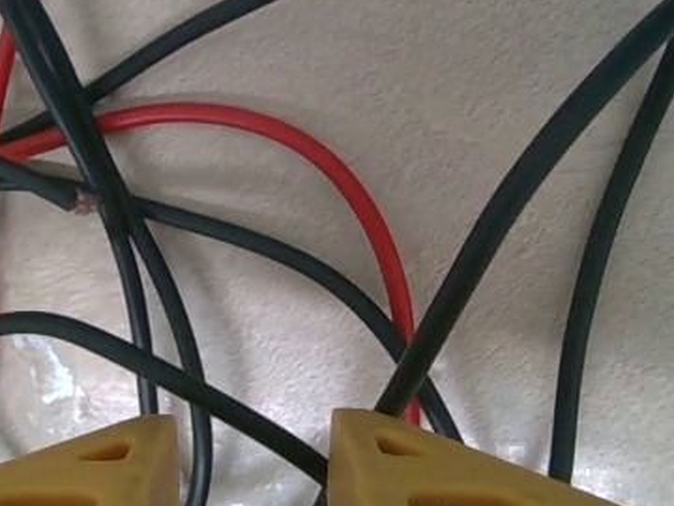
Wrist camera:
Tell me the distance from the viewpoint to point x=454, y=355.
Roughly 0.119 m from the viewpoint.
Is it the case that point x=105, y=458 lies farther from the camera than point x=12, y=400? (Y/N)
N
Is the separation between point x=319, y=29 and the camera under 0.063 m? (Y/N)
N
Distance of point x=98, y=180 from the lens?
I'd say 0.113 m.
